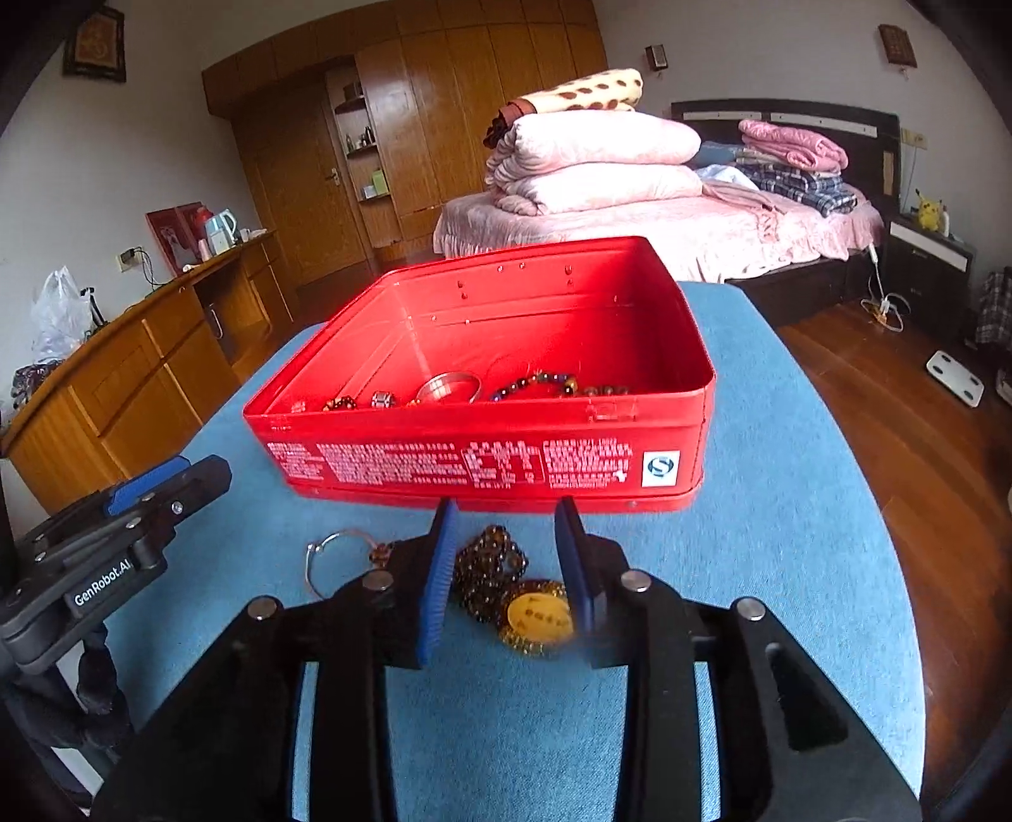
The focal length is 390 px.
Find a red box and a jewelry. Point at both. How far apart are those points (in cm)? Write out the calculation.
Red box: pixel (599, 312), depth ≈ 33.7 cm
Jewelry: pixel (462, 384), depth ≈ 28.3 cm
Difference in the image plane ≈ 13.6 cm
Depth difference = 33.7 − 28.3 = 5.4 cm
Straight-line distance = √(difference in the image plane² + depth difference²) = √(13.6² + 5.4²) = 14.6 cm
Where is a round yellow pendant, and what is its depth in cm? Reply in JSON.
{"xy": [536, 620], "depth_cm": 13.4}
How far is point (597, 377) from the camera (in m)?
0.27
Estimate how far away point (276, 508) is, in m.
0.22
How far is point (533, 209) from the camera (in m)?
1.02
